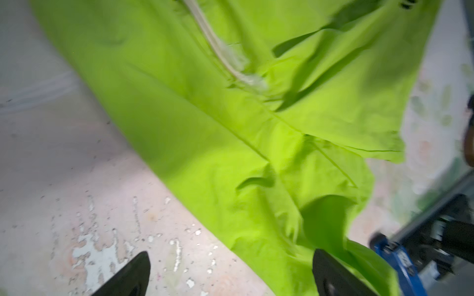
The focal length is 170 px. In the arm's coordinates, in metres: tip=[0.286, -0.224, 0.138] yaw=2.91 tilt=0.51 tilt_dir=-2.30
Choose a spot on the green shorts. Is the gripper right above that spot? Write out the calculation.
Green shorts: at (205, 128)
Spot straight below the gripper: (204, 202)
Error right in the picture ≈ 0.001 m
Error up in the picture ≈ 0.084 m
Picture right, in the arm's axes = (cos(yaw), sin(yaw)) = (cos(2.91), sin(2.91)) = (-0.973, 0.230)
Picture up, in the arm's axes = (-sin(yaw), cos(yaw)) = (-0.230, -0.973)
Move = error right × picture right + error up × picture up = 0.001 × (-0.973, 0.230) + 0.084 × (-0.230, -0.973) = (-0.020, -0.082) m
Goal = tip + move = (0.286, -0.224) + (-0.020, -0.082) = (0.266, -0.306) m
Distance to move = √((-0.020)² + (-0.082)²) = 0.084 m
Lined up (within 0.02 m)? 0.084 ≥ 0.02, so no
